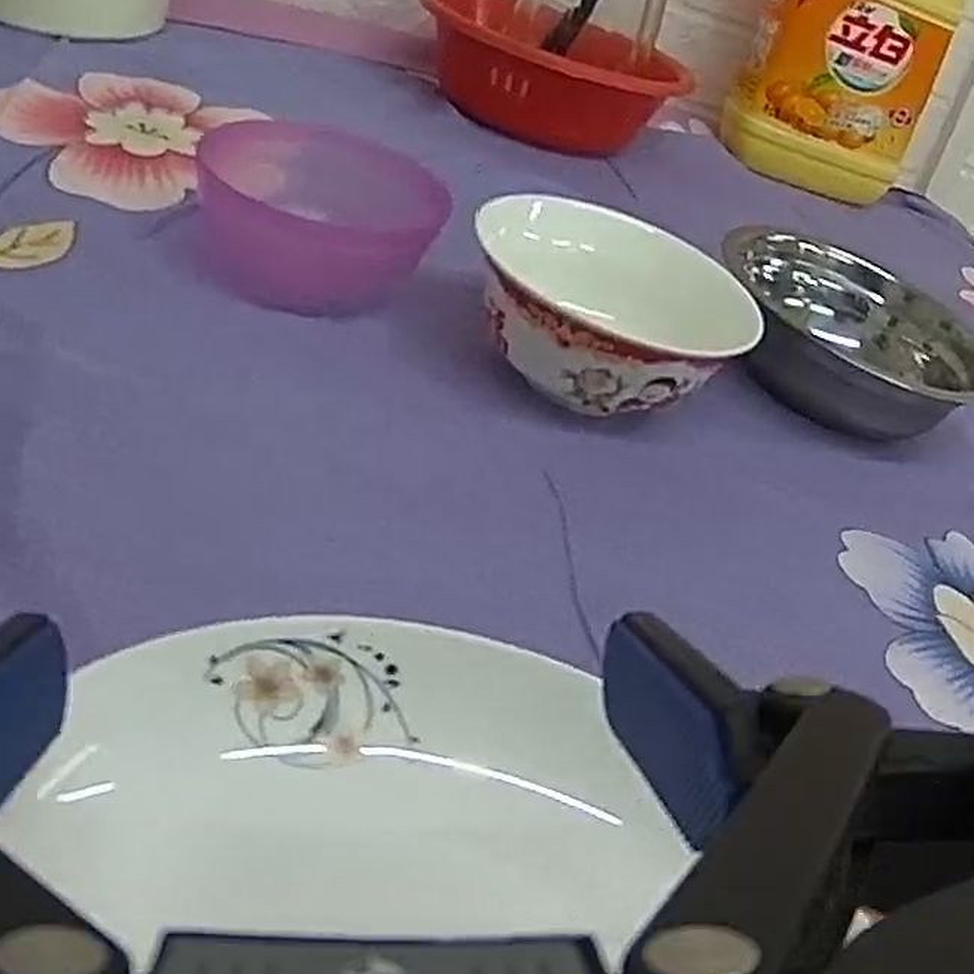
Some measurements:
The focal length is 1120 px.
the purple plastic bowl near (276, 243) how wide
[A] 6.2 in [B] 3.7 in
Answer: B
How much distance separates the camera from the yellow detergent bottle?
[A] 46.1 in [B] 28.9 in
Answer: B
